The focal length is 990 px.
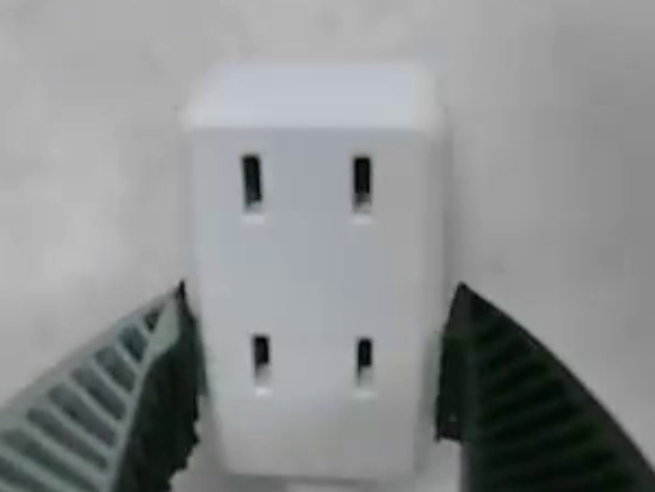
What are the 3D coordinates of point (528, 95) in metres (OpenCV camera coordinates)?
(0.026, -0.020, 0.129)

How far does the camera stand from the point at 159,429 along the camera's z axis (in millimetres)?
107

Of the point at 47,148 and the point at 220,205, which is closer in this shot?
the point at 220,205

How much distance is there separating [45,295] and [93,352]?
1.50 inches

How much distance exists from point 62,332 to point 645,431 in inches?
3.27

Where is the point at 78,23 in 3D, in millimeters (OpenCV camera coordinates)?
(-34, -30, 131)

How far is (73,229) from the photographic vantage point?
0.460 ft

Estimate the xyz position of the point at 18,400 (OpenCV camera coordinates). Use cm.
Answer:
(-3.1, 1.6, 10.2)

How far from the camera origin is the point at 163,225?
0.139 meters

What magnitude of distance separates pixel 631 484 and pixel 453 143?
0.169 feet

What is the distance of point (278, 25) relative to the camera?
129 mm

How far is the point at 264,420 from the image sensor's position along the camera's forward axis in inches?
4.83

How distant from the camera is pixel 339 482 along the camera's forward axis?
130 mm

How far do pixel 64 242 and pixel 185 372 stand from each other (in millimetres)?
35

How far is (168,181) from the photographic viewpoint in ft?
0.449

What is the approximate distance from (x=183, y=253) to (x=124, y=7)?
0.116 feet

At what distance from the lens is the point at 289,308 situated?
11.5 cm

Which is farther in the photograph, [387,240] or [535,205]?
[535,205]

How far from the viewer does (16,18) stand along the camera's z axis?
13.1cm

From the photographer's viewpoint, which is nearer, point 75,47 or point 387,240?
point 387,240
